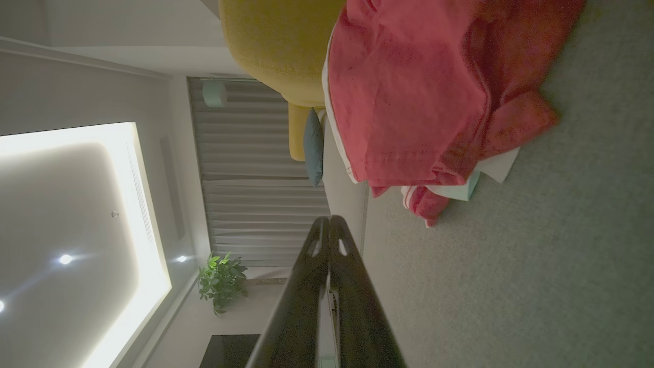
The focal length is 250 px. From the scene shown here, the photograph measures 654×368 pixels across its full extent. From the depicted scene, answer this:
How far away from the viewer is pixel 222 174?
395.2 cm

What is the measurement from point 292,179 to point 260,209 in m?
0.748

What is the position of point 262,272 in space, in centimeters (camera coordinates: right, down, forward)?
(-110.8, 116.7, 431.2)

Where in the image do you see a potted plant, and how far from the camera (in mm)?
(220,281), 3538 mm

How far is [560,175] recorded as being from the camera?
114 mm

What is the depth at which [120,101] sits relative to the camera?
2.598 meters

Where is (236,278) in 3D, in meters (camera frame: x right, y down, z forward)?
(-1.334, 1.092, 3.670)

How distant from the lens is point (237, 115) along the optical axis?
12.036 ft

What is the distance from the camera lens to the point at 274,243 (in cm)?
441.6

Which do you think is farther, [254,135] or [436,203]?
[254,135]

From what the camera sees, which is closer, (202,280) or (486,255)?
(486,255)

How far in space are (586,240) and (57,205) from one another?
2845mm

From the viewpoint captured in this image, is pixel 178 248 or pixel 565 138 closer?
pixel 565 138

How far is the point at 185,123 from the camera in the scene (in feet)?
11.857

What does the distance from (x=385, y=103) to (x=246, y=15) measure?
0.451 m

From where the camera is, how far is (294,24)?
0.465 m

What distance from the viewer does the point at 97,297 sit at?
225.8 cm
